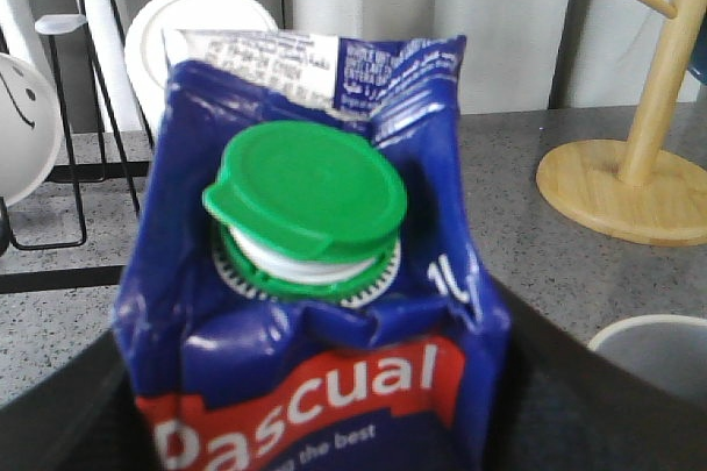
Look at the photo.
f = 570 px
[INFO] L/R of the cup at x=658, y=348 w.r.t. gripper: right
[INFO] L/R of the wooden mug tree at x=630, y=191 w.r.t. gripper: right
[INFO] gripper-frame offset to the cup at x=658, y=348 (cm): 11.6 right, 6.0 down and 7.1 forward
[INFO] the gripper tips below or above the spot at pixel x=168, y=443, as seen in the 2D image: above
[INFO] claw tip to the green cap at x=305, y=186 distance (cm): 4.7
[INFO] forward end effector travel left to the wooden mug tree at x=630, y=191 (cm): 28.6
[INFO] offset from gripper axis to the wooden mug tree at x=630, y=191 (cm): 21.8 right and 9.0 down
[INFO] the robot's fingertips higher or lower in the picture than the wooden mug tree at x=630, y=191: lower
